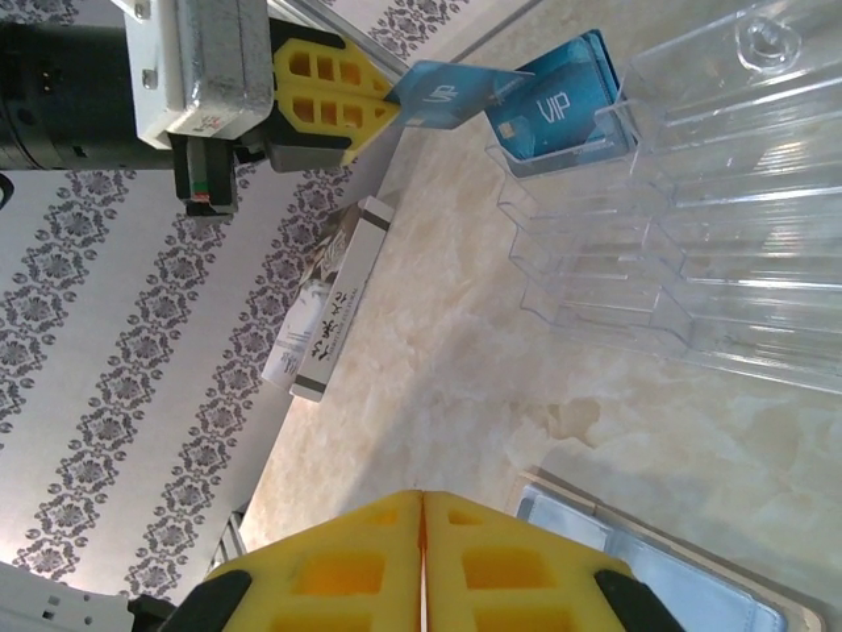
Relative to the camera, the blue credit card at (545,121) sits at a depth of 26.7 centimeters.
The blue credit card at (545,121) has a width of 5.5 centimeters.
